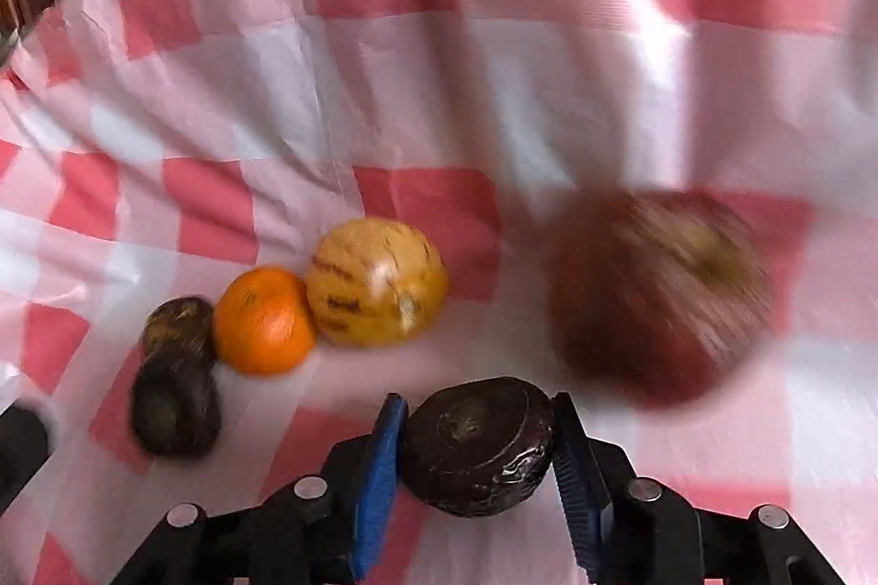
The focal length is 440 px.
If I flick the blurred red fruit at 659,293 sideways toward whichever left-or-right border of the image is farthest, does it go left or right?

Left

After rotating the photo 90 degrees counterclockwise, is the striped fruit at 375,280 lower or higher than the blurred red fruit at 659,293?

Lower

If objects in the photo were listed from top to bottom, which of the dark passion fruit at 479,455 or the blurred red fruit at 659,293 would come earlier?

The blurred red fruit

